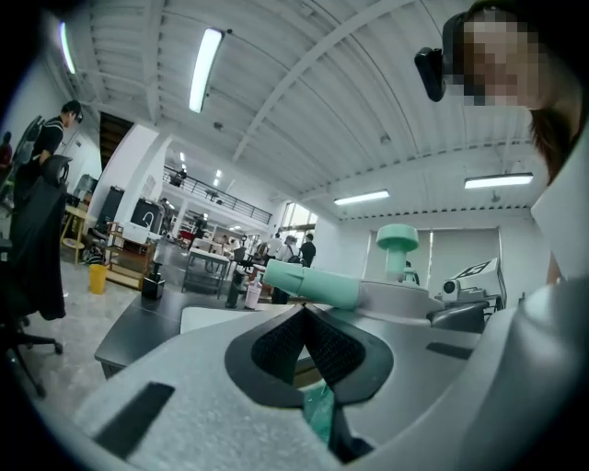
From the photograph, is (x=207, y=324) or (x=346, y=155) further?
(x=346, y=155)

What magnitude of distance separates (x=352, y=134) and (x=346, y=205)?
7.290 feet

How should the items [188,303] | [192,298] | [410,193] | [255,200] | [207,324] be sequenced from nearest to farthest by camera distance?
[207,324]
[188,303]
[192,298]
[410,193]
[255,200]

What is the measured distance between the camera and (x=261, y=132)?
6.303ft

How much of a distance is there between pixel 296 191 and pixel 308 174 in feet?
2.709

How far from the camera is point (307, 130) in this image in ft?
5.680

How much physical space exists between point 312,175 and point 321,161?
481 millimetres

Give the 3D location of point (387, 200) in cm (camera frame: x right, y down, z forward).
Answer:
(202.3, -80.9, 280.9)

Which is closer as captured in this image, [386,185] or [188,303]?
[188,303]

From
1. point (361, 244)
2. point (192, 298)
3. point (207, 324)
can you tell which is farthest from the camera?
point (361, 244)

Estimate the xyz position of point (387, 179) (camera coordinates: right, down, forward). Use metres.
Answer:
(1.595, -1.003, 2.157)

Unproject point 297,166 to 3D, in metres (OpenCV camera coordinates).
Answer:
(-0.026, -1.382, 2.630)

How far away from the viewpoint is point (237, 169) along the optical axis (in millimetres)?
2646

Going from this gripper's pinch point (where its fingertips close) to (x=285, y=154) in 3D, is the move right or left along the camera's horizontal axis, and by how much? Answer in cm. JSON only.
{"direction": "left", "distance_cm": 25.1}

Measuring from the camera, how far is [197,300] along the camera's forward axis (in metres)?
0.522

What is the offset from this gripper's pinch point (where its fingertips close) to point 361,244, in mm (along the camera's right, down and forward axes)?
(1881, 213, 3908)

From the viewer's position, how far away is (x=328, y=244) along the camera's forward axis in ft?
16.121

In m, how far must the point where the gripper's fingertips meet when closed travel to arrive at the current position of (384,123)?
2.105

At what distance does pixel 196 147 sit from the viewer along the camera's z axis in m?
2.081

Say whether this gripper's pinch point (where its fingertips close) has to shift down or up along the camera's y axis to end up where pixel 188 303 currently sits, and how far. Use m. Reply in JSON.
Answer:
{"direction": "down", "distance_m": 0.231}

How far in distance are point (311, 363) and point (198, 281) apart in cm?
264.0

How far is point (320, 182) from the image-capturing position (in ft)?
9.758

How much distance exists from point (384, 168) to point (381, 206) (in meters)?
1.413

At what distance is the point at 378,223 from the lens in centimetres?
370.6

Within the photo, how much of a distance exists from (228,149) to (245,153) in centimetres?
37.2

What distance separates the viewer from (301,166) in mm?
2573

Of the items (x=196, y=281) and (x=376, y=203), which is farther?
(x=376, y=203)
